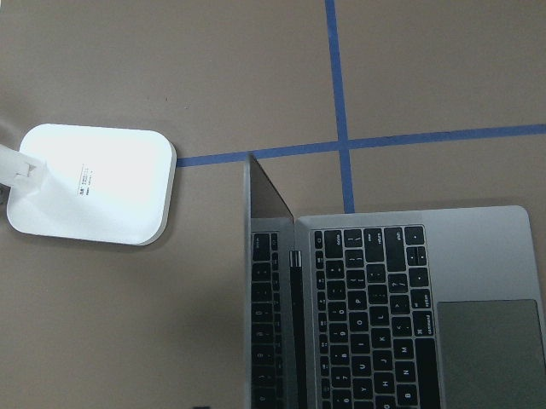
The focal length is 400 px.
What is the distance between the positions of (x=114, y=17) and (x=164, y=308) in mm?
347

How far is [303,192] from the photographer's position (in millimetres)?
402

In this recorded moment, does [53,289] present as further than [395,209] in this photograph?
Yes

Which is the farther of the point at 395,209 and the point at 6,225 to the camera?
the point at 6,225

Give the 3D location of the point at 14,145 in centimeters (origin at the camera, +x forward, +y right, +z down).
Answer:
(45.5, -29.9, -7.0)

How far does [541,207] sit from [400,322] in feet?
0.561

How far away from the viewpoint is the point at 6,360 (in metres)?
0.405

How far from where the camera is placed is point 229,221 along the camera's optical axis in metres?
0.405

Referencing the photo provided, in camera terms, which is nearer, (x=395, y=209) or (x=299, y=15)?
(x=395, y=209)

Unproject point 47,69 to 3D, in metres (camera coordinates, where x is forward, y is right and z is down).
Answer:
(0.470, -0.269, -0.163)

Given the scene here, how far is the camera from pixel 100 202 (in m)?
0.412

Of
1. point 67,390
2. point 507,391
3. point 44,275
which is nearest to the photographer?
point 507,391

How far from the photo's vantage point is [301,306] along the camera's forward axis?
1.223ft

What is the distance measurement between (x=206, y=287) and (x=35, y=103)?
301 millimetres

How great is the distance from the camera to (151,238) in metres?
0.402

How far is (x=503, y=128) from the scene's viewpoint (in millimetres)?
388

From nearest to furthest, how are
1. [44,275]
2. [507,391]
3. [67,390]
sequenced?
[507,391], [67,390], [44,275]

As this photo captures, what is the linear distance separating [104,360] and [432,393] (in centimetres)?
31.0

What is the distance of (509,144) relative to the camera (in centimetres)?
38.4

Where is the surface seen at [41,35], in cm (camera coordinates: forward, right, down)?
(48.2, -28.3, -20.9)

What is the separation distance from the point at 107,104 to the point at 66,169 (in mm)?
87

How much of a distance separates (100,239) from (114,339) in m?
0.101

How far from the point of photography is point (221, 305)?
389 millimetres
